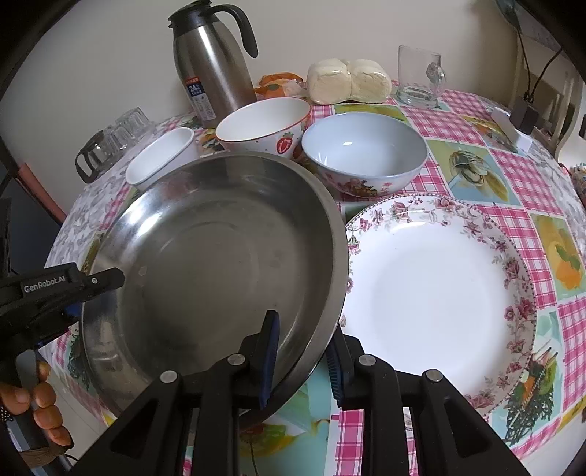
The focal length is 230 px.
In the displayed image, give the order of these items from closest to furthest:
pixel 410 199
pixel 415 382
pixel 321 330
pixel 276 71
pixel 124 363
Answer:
pixel 415 382 → pixel 321 330 → pixel 124 363 → pixel 410 199 → pixel 276 71

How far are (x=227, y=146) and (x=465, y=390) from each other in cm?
29.8

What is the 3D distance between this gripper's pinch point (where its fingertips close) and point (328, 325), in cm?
3.6

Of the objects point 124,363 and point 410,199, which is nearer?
point 124,363

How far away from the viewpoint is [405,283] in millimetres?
155

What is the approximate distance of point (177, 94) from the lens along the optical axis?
0.442m

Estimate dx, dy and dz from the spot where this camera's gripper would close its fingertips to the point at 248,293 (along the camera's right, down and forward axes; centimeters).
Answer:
(-3.3, -1.2, 1.8)

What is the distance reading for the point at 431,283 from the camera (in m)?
0.150

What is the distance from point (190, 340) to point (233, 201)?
121 millimetres

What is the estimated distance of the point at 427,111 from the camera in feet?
0.928

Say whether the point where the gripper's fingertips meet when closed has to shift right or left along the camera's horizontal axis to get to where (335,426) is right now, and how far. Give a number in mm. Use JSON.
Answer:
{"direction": "right", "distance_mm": 25}

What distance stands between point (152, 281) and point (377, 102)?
422mm

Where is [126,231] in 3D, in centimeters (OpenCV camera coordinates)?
(-17.1, -2.6, 17.8)

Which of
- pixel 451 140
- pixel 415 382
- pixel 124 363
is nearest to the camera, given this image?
pixel 415 382

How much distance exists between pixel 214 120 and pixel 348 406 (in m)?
0.454

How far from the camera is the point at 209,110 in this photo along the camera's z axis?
326mm

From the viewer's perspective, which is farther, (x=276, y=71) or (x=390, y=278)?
(x=276, y=71)

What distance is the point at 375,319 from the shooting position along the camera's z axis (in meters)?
0.147

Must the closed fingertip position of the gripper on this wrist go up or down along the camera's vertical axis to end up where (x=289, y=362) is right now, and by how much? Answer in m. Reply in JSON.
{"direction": "down", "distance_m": 0.022}

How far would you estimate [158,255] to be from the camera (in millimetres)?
180

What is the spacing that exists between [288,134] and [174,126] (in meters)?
0.433

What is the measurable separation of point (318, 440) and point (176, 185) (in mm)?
249

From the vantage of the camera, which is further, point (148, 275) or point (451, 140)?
point (451, 140)

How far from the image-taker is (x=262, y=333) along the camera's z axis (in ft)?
0.297

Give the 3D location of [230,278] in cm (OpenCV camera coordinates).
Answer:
(-4.8, 1.5, 15.6)

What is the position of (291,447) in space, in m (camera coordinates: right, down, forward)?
(-0.004, 0.129, 0.113)

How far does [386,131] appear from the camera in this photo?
19.6 centimetres
